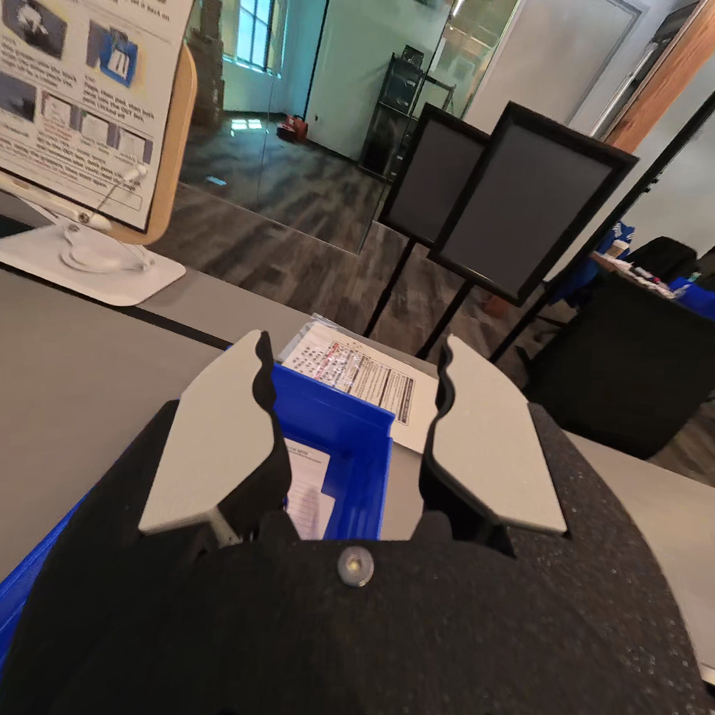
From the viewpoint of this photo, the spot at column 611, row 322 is 0.780 m away.
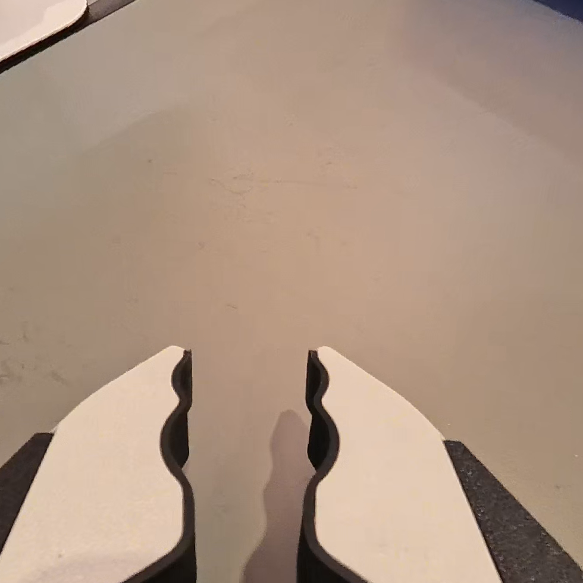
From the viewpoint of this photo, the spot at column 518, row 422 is 0.173 m away.
